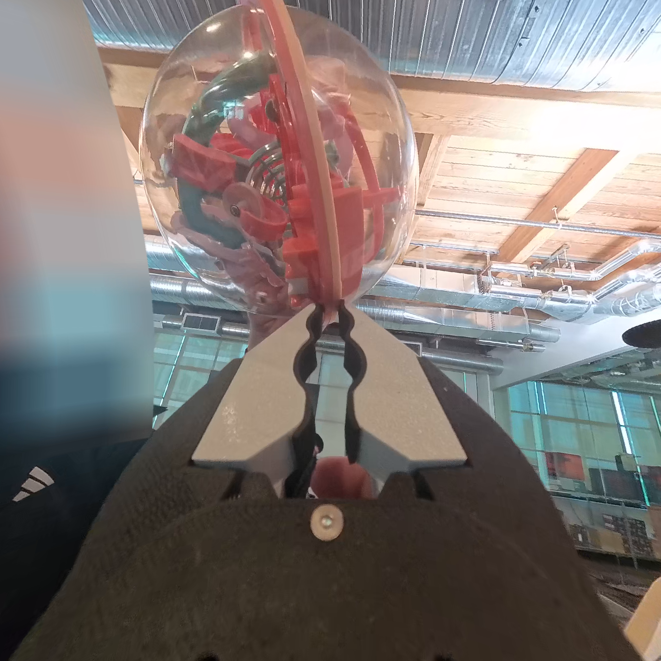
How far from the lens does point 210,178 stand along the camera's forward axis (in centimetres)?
12.2

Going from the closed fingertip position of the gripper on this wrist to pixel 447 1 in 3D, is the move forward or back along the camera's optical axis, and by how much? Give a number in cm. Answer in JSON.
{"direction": "forward", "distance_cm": 82.3}

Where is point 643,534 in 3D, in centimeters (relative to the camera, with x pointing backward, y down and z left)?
(-406.2, 298.2, -458.6)

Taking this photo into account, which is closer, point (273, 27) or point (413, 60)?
point (273, 27)

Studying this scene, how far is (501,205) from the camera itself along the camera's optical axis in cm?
271.7

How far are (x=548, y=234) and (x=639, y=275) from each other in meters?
0.854

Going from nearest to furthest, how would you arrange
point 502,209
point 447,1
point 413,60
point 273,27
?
1. point 273,27
2. point 447,1
3. point 413,60
4. point 502,209

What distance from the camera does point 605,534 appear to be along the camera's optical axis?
4115mm

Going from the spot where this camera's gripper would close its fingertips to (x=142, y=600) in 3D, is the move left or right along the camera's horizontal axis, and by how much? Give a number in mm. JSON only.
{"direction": "left", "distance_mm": 28}

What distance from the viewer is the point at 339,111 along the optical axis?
4.59 inches

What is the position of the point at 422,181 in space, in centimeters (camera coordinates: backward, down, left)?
(-226.7, -121.7, -75.3)

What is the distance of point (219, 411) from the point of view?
0.075 m

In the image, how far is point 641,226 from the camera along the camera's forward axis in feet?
9.029

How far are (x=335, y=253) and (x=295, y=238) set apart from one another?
20 mm

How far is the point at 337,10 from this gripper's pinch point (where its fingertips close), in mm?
1494

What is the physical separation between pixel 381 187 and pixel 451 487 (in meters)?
0.122

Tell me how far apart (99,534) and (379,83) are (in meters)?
0.180

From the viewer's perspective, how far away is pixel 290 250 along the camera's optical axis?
12.1 cm

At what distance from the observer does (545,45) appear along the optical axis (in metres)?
1.047

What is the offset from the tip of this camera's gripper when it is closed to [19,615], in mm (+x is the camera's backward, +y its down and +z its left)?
(-93, 267, 276)

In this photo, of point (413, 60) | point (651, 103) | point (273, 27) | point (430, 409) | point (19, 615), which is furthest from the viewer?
point (651, 103)

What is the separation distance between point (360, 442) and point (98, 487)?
1.306ft

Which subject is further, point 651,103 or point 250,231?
point 651,103

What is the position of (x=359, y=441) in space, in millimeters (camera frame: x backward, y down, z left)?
(-71, 28, -7)

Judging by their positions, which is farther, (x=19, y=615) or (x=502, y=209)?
(x=502, y=209)

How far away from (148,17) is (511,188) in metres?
2.783

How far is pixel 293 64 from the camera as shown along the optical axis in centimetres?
9.8
